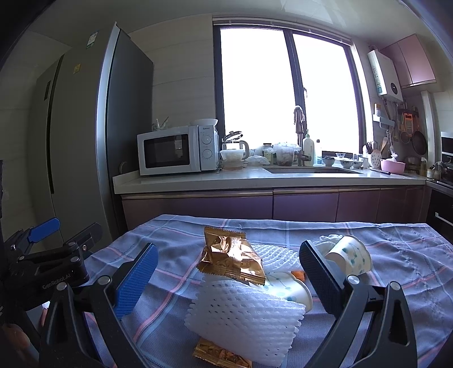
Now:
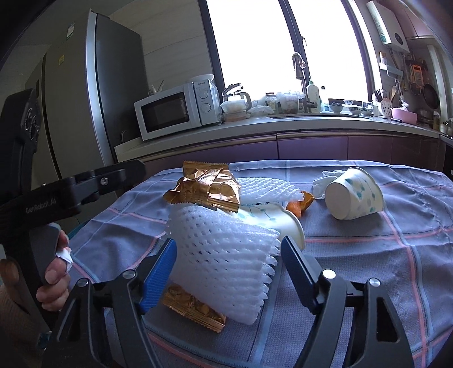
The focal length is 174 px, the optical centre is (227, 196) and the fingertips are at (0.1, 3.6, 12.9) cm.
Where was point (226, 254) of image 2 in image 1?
[265, 321]
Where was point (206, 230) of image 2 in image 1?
[247, 304]
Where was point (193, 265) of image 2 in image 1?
[230, 328]
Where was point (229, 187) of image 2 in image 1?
[256, 263]
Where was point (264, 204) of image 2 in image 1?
[277, 272]
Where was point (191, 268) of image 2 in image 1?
[227, 330]
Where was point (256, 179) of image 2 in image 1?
[267, 247]
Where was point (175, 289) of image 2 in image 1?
[206, 344]
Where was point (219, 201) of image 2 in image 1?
[249, 276]
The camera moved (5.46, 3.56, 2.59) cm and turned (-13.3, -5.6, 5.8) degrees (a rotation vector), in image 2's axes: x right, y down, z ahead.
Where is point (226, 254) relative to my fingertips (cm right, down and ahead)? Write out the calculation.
In image 1: (265, 321)
Lens distortion: too large to triangulate
Depth ≈ 11.2 cm
Right of the camera ≈ -0.1 cm
Down from the camera ≈ 3.9 cm
Offset = (right, down, depth) - fingertips = (-0.1, 3.9, 11.2) - (0.1, 3.6, 12.9) = (-0.2, 0.3, -1.7) cm
Between the fingers? yes
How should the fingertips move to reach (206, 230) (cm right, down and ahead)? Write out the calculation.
In image 1: (247, 304)
Lens distortion: noticeable, but triangulation still works here
Without the rotation = (247, 304) rotated by (13.3, 5.6, -5.8) degrees = (270, 253)
Shift in x = 270 - 206 = 64 px
Pixels from centre = 270 - 227 = 43 px
Depth = (focal length × move right - pixels from centre × move ahead) / shift = (174 × 5.46 - 43 × 2.59) / 64 = (950.04 - 111.37) / 64 = 838.67 / 64 = 13.1 cm
Right of the camera = (x - centre x) × depth / focal length = (206 - 227) × 13.1 / 174 = -1.6 cm
Down from the camera = (y - centre y) × depth / focal length = (230 - 196) × 13.1 / 174 = 2.6 cm
Offset = (right, down, depth) - fingertips = (-1.6, 2.6, 13.1) - (0.1, 3.6, 12.9) = (-1.7, -1.0, 0.2) cm
Between the fingers? yes
